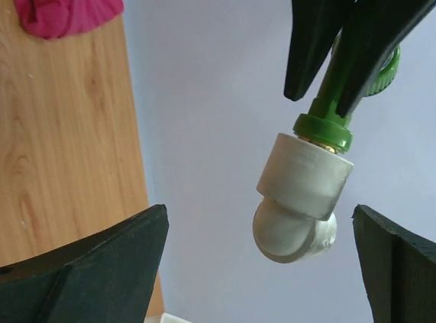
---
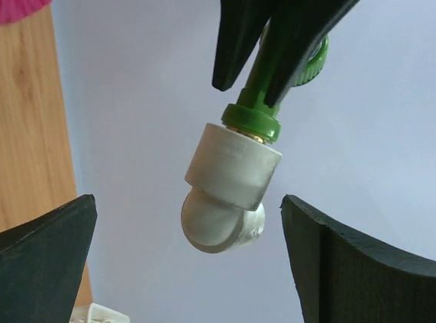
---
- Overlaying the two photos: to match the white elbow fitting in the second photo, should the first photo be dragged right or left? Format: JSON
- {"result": "left"}
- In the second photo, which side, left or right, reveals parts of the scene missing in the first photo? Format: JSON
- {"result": "right"}
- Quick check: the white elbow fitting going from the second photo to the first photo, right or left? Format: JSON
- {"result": "right"}
